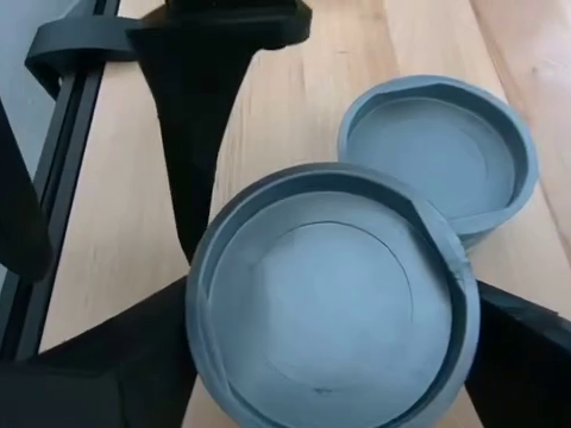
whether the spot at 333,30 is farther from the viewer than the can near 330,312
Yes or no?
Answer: yes
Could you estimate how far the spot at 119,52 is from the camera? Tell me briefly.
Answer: The spot at 119,52 sits about 7.8 inches away.
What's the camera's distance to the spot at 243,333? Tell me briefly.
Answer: 3.4 inches or so.
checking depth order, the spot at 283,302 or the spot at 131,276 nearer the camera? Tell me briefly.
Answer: The spot at 283,302 sits closer.
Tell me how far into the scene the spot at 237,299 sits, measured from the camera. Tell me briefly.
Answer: Depth: 3.5 inches.
